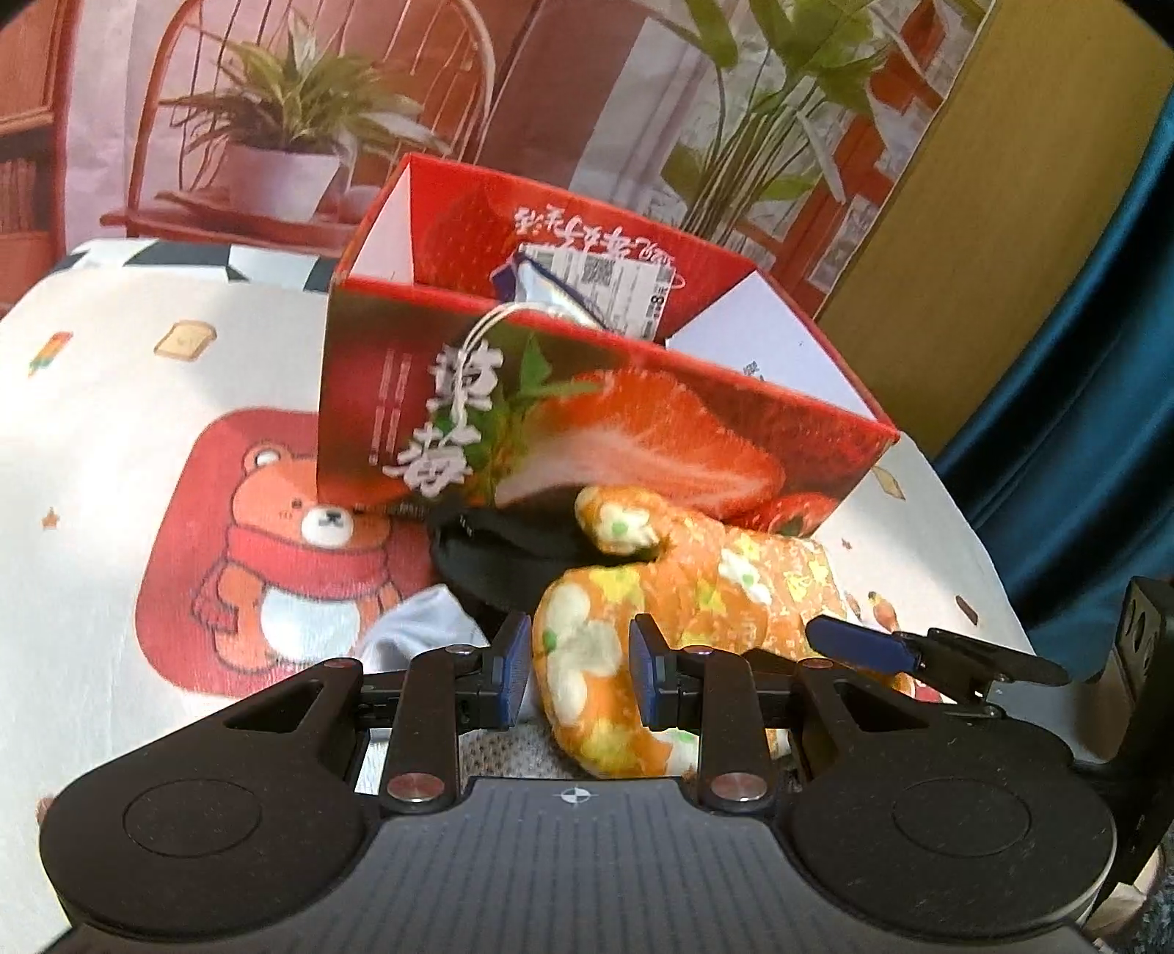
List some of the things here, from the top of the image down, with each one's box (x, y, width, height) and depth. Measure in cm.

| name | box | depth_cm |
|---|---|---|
| red strawberry cardboard box | [318, 155, 580, 379] | 22.4 |
| orange floral cloth | [533, 487, 313, 290] | 23.2 |

